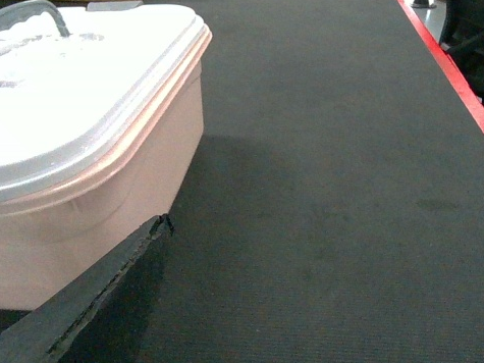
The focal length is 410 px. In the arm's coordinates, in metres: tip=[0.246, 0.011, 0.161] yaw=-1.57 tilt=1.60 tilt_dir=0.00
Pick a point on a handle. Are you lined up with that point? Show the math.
Handle: at (16, 13)
Going straight down, the gripper lands: below the picture
Offset right in the picture ≈ -0.245 m
Offset up in the picture ≈ 0.260 m
Picture right, in the arm's axes = (cos(yaw), sin(yaw)) = (cos(-1.57), sin(-1.57)) = (0.001, -1.000)
Picture up, in the arm's axes = (-sin(yaw), cos(yaw)) = (1.000, 0.001)
Move = offset right × picture right + offset up × picture up = -0.245 × (0.001, -1.000) + 0.260 × (1.000, 0.001) = (0.260, 0.245) m
Target = tip + move = (0.246, 0.011) + (0.260, 0.245) = (0.506, 0.256) m
Length of the move = √(0.260² + 0.245²) = 0.357 m
Lined up (within 0.02 m)? 0.357 ≥ 0.02, so no
